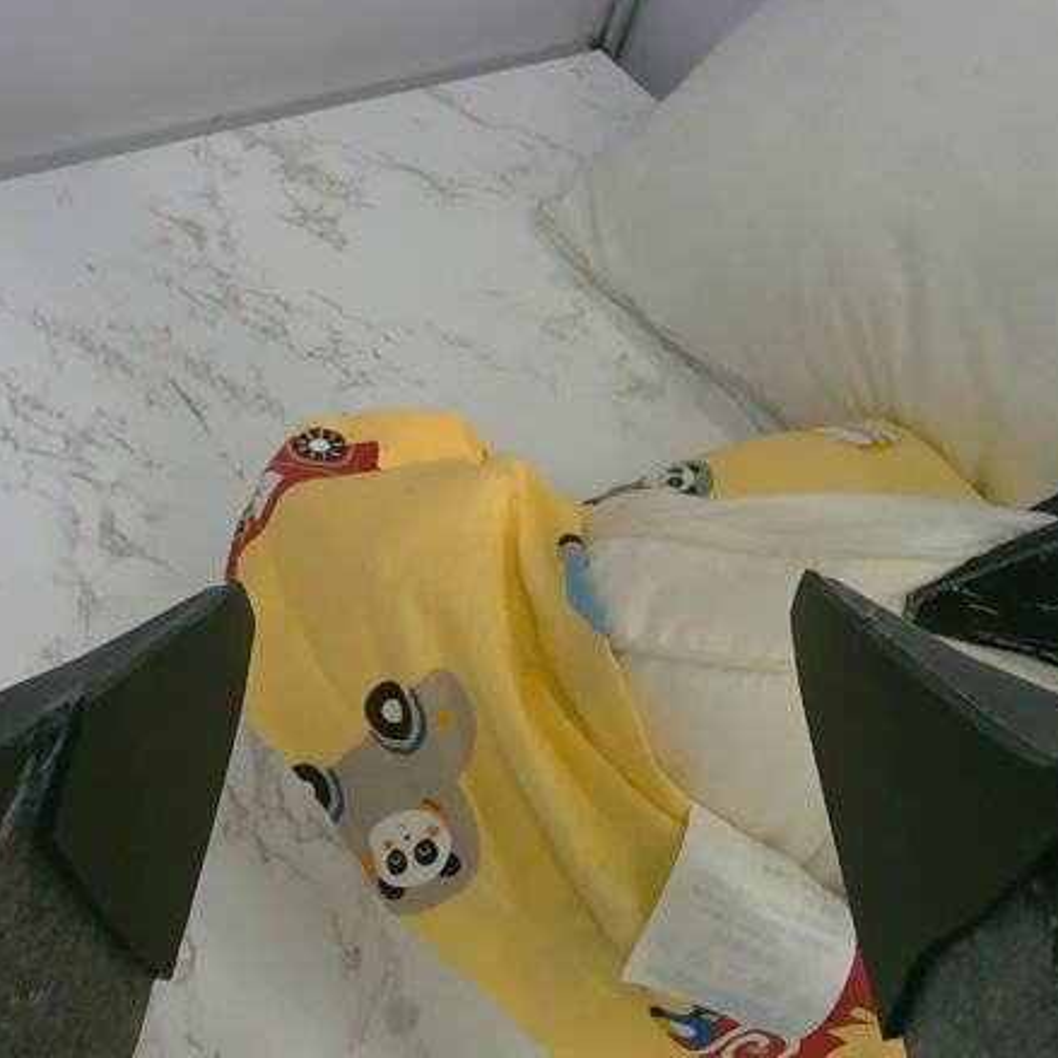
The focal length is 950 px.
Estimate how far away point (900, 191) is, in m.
0.503
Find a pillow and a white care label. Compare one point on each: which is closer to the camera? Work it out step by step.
Pillow: pixel (962, 196), depth ~ 48.8 cm
White care label: pixel (743, 938), depth ~ 23.7 cm
Compare the depths: 23.7 < 48.8
Closer to the camera: white care label
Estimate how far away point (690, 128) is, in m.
0.587
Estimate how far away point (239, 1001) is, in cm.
37.4
